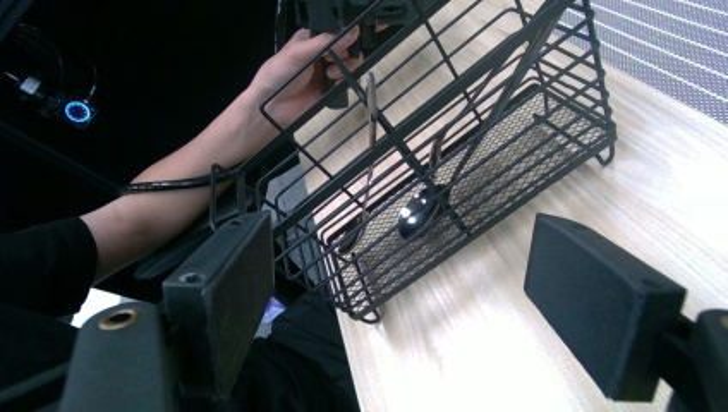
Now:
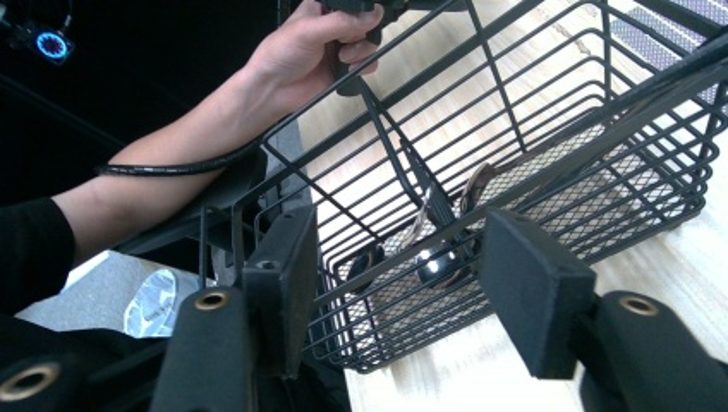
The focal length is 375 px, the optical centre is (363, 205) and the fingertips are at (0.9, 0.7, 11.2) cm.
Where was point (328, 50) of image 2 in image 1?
[317, 69]
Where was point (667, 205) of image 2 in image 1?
[587, 136]
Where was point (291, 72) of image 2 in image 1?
[287, 88]
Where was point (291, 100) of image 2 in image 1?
[288, 113]
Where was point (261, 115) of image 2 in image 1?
[264, 128]
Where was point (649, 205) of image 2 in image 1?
[572, 138]
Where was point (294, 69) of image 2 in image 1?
[289, 84]
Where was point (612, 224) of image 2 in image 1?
[545, 157]
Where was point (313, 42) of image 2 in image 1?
[303, 59]
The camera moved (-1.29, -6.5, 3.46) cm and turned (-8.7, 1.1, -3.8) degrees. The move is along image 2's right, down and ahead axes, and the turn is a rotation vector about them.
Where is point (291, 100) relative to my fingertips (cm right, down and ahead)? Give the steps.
Same point in image 1: (288, 113)
Lens distortion: small
Corrected for the turn = (288, 113) rotated by (8.7, -1.1, 3.8) degrees = (285, 44)
Disparity in y = 44 - 100 = -56 px
Pixels from centre = 44 - 205 = -161 px
Depth = (focal length * move down - pixels from centre * move ahead) / disparity = (375 * (-6.5) - (-161) * 3.46) / (-56) = (-2437.5 - (-557.06)) / (-56) = -1880.44 / (-56) = 33.6 cm
Right of the camera = (x - centre x) * depth / focal length = (291 - 363) * 33.6 / 375 = -6.5 cm
Down from the camera = (y - centre y) * depth / focal length = (100 - 205) * 33.6 / 375 = -9.4 cm
From the fingertips = (right, down, depth) - fingertips = (-6.5, -9.4, 33.6) - (0.9, 0.7, 11.2) = (-7.4, -10.1, 22.4) cm
Between the fingers? no
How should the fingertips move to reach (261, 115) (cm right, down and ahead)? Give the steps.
Same point in image 1: (264, 128)
Lens distortion: small
Corrected for the turn = (264, 128) rotated by (8.7, -1.1, 3.8) degrees = (259, 59)
Disparity in y = 59 - 115 = -56 px
Pixels from centre = 59 - 205 = -146 px
Depth = (focal length * move down - pixels from centre * move ahead) / disparity = (375 * (-6.5) - (-146) * 3.46) / (-56) = (-2437.5 - (-505.16)) / (-56) = -1932.34 / (-56) = 34.5 cm
Right of the camera = (x - centre x) * depth / focal length = (261 - 363) * 34.5 / 375 = -9.4 cm
Down from the camera = (y - centre y) * depth / focal length = (115 - 205) * 34.5 / 375 = -8.3 cm
From the fingertips = (right, down, depth) - fingertips = (-9.4, -8.3, 34.5) - (0.9, 0.7, 11.2) = (-10.3, -9.0, 23.3) cm
Between the fingers? no
